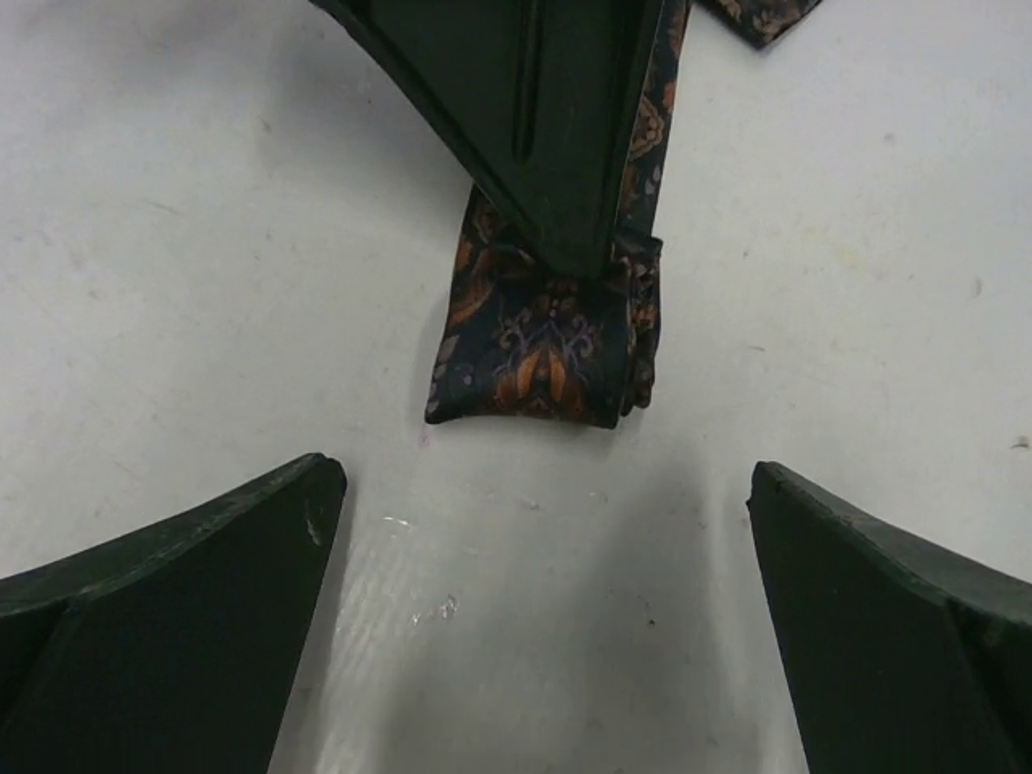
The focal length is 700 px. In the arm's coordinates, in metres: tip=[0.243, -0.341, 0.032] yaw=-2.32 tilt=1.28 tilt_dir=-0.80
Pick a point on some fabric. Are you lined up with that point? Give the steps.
Fabric: pixel (552, 337)
Going straight down, the gripper lands at: (530, 496)
Error right in the picture ≈ 0.001 m
Error up in the picture ≈ 0.031 m
Picture right, in the arm's axes = (cos(yaw), sin(yaw)) = (cos(-2.32), sin(-2.32)) = (-0.681, -0.732)
Picture up, in the arm's axes = (-sin(yaw), cos(yaw)) = (0.732, -0.681)
Move = error right × picture right + error up × picture up = 0.001 × (-0.681, -0.732) + 0.031 × (0.732, -0.681) = (0.022, -0.022) m
New position = tip + move = (0.243, -0.341) + (0.022, -0.022) = (0.265, -0.363) m
Distance to move = √(0.022² + (-0.022)²) = 0.031 m
Lined up (within 0.02 m)? 0.031 ≥ 0.02, so no
